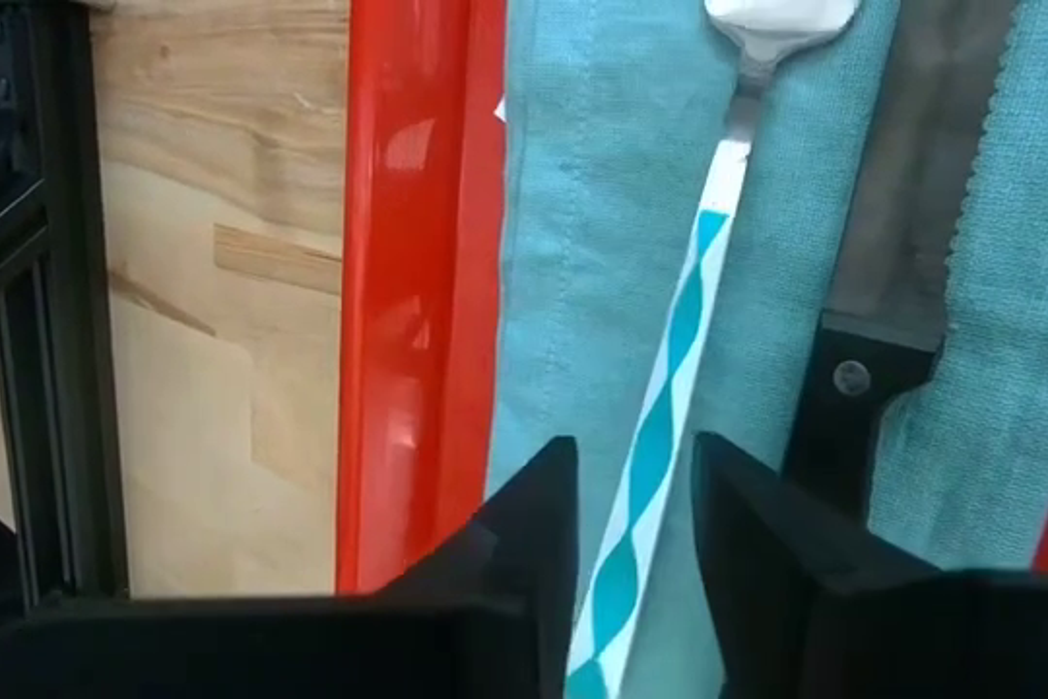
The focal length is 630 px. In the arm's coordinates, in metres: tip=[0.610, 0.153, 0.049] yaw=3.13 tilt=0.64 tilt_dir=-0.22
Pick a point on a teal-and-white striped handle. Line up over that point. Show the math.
Teal-and-white striped handle: at (686, 331)
Spot straight below the gripper: (694, 417)
Gap right in the picture ~ -0.002 m
Gap up in the picture ~ 0.018 m
Picture right, in the arm's axes = (cos(yaw), sin(yaw)) = (cos(3.13), sin(3.13)) = (-1.000, 0.012)
Picture up, in the arm's axes = (-sin(yaw), cos(yaw)) = (-0.012, -1.000)
Move = gap right * picture right + gap up * picture up = -0.002 * (-1.000, 0.012) + 0.018 * (-0.012, -1.000) = (0.002, -0.018) m
New position = tip + move = (0.610, 0.153) + (0.002, -0.018) = (0.612, 0.135) m
Length of the move = sqrt(0.002**2 + (-0.018)**2) = 0.018 m
Already lined up (within 0.02 m)? 0.018 < 0.02, so yes
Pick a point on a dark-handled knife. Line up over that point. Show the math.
Dark-handled knife: at (907, 233)
Spot straight below the gripper: (694, 417)
Gap right in the picture ~ 0.034 m
Gap up in the picture ~ 0.038 m
Picture right, in the arm's axes = (cos(yaw), sin(yaw)) = (cos(3.13), sin(3.13)) = (-1.000, 0.012)
Picture up, in the arm's axes = (-sin(yaw), cos(yaw)) = (-0.012, -1.000)
Move = gap right * picture right + gap up * picture up = 0.034 * (-1.000, 0.012) + 0.038 * (-0.012, -1.000) = (-0.034, -0.038) m
New position = tip + move = (0.610, 0.153) + (-0.034, -0.038) = (0.576, 0.115) m
Length of the move = sqrt((-0.034)**2 + (-0.038)**2) = 0.051 m
Already lined up (within 0.02 m)? 0.051 >= 0.02, so no
